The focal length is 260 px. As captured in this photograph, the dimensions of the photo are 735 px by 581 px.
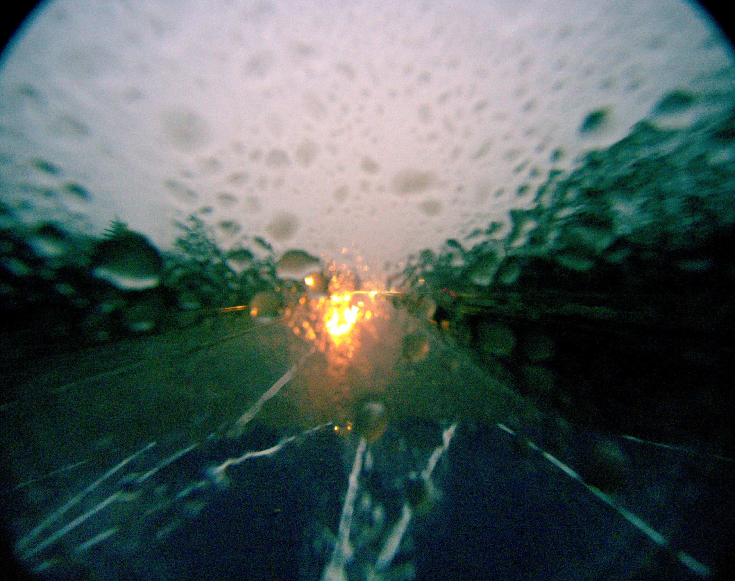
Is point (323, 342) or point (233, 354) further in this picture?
point (323, 342)

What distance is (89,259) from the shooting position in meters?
23.4

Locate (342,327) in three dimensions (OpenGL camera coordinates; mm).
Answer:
(-1185, -1557, -11691)

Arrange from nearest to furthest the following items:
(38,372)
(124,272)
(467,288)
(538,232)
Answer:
(38,372), (124,272), (538,232), (467,288)

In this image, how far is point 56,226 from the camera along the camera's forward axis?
1529 inches

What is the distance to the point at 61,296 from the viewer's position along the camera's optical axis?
72.8 ft

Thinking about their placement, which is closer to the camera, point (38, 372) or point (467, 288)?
point (38, 372)

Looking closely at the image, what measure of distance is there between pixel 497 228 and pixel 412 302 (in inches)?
2270

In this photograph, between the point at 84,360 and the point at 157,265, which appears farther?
the point at 157,265

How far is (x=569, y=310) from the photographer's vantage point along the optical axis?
516cm

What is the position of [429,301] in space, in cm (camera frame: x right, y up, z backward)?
(439, -57, -1883)

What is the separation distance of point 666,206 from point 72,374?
181 feet

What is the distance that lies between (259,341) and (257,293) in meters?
39.0

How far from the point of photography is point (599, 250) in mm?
36820

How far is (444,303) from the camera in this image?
1481cm

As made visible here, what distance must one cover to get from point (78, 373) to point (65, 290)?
25.0 m

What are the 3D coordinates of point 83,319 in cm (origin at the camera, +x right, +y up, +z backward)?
(-2442, -218, -2211)

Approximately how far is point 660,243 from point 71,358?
4630 centimetres

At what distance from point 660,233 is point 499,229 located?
144 feet

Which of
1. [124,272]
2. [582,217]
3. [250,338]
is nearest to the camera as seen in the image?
[250,338]

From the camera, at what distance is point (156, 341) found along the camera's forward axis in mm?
9943

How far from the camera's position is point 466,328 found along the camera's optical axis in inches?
383

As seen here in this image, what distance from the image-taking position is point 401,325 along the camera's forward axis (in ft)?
38.8
